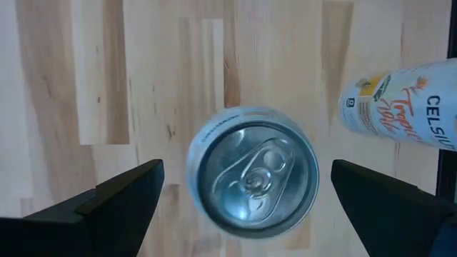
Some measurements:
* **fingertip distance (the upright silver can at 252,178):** 0.9 cm
